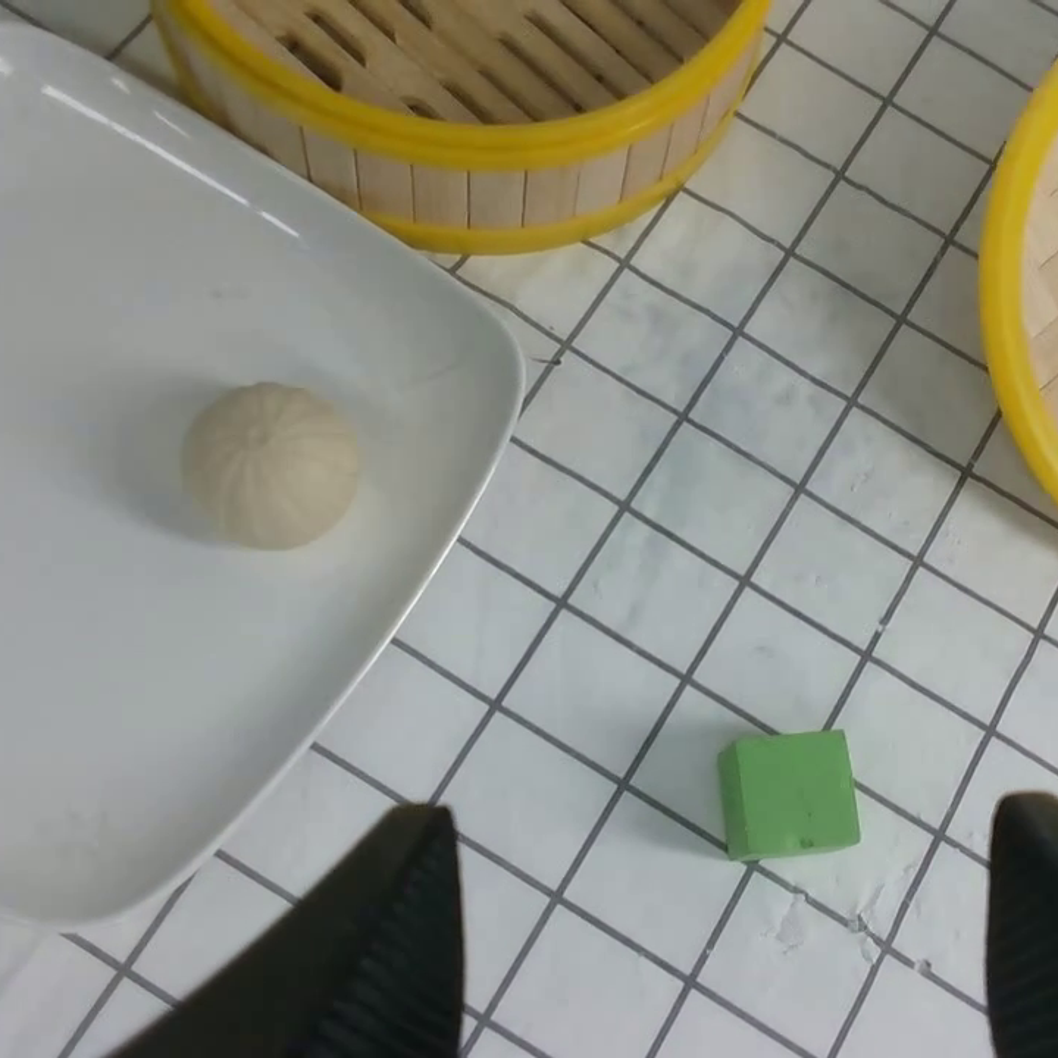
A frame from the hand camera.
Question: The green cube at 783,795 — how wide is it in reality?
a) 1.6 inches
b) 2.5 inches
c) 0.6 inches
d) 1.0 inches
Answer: a

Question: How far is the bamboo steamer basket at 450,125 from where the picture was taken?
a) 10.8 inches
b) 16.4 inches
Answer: b

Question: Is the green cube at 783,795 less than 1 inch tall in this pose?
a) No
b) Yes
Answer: a

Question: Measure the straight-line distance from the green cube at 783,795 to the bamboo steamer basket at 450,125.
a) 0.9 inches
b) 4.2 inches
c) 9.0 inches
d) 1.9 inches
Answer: c

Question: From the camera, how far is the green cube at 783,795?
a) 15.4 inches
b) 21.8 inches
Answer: a

